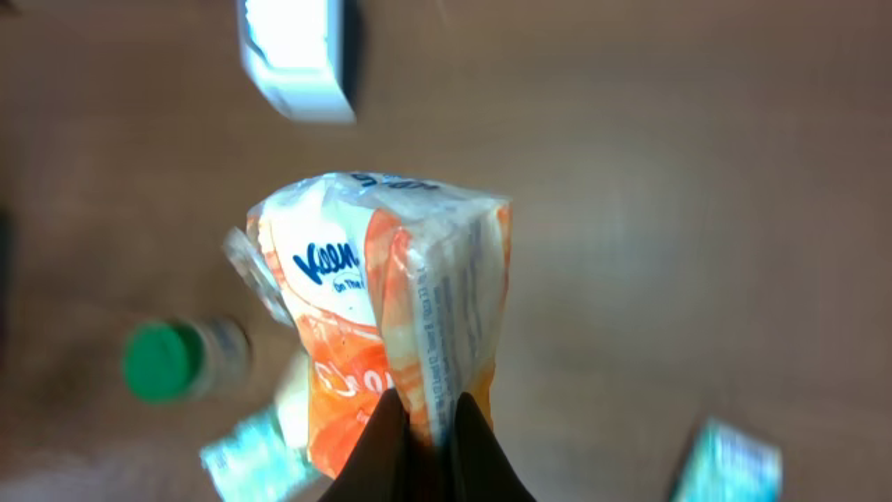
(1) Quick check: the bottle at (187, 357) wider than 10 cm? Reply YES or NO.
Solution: NO
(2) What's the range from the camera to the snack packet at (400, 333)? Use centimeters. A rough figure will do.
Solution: 7
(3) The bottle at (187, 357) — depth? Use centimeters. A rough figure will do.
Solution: 37
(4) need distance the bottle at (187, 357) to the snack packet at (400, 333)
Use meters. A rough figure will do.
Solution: 0.37
